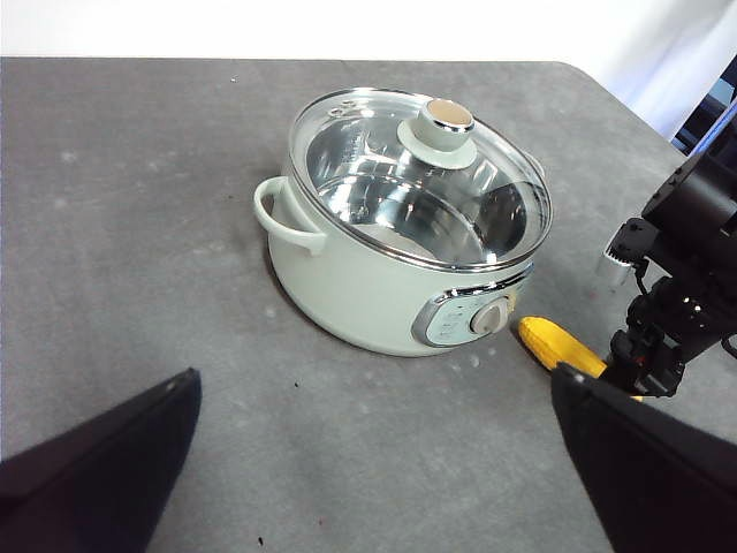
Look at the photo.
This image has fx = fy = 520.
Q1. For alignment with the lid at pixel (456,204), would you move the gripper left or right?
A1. Right.

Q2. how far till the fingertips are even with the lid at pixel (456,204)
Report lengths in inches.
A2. Approx. 17.2 inches.

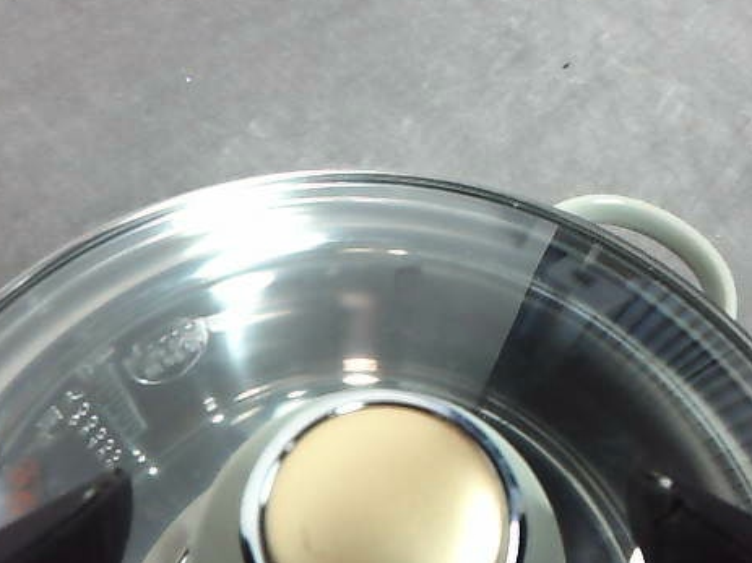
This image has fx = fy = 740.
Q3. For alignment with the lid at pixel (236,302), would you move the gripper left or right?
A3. Left.

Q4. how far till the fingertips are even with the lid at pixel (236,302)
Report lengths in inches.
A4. Approx. 3.5 inches.

